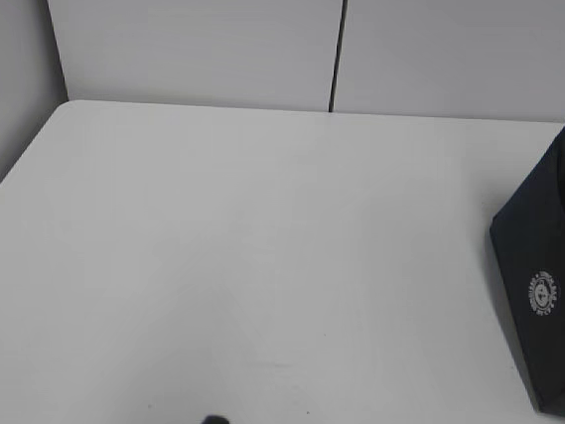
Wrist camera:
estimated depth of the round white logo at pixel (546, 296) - 34.8 centimetres
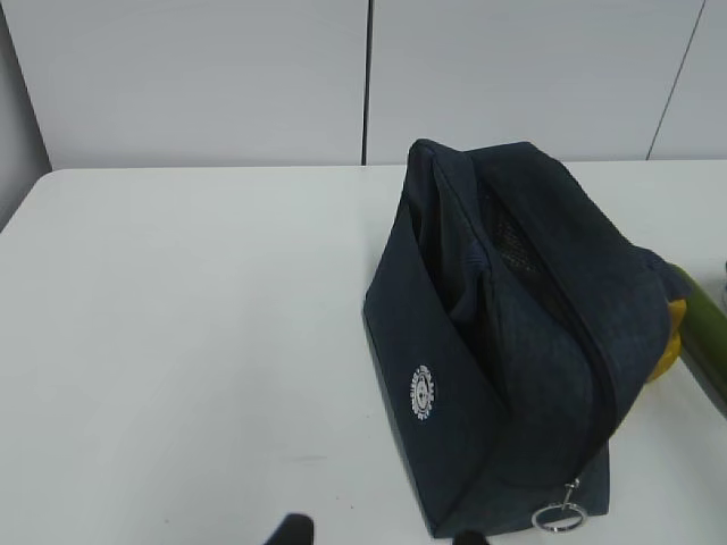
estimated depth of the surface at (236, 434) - 35.9 centimetres
